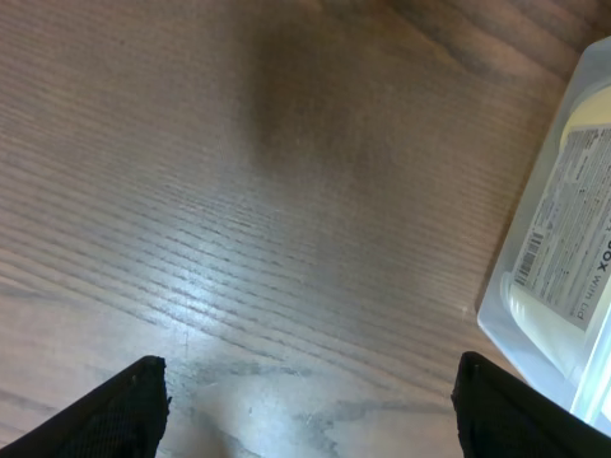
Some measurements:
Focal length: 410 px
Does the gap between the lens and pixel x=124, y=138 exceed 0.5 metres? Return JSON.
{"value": false}

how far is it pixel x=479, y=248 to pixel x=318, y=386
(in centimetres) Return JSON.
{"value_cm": 12.1}

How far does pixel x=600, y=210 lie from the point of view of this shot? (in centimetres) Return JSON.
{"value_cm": 15.8}

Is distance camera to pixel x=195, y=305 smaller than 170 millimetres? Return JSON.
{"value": false}

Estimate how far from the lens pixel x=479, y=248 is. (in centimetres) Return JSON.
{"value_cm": 23.3}

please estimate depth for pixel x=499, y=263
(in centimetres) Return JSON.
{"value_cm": 23.2}

